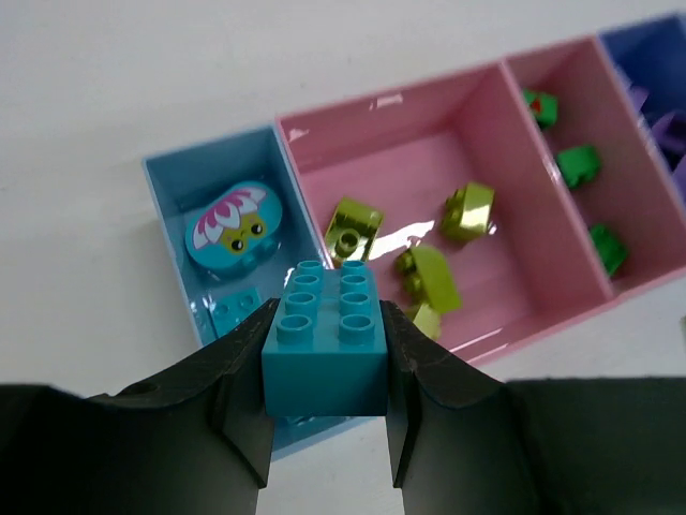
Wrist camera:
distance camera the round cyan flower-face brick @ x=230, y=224 Depth: 25.3 centimetres.
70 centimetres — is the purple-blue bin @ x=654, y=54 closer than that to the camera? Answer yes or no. Yes.
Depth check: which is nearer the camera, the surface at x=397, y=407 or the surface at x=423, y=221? The surface at x=397, y=407 is closer.
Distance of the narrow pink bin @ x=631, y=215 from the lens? Close to 29.1 centimetres.
